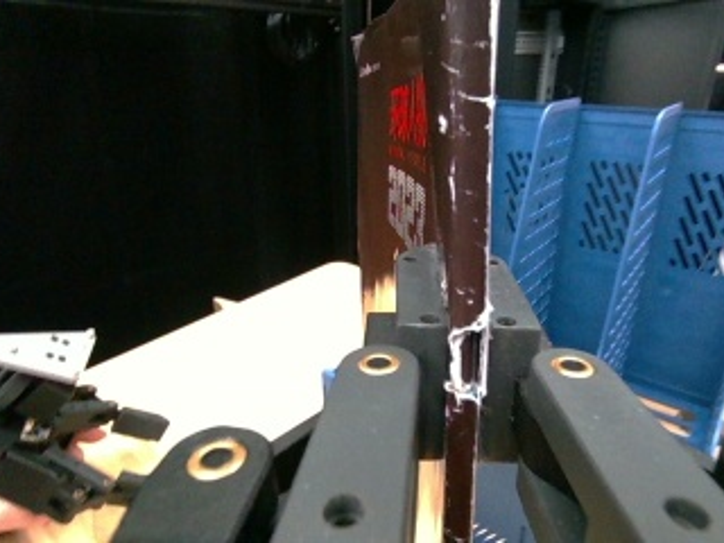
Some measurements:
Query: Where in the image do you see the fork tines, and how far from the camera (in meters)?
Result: not in this picture
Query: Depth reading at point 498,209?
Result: 0.508m
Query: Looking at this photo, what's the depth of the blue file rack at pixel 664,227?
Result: 0.408m
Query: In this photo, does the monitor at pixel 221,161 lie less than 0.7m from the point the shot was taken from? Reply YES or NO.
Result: not found
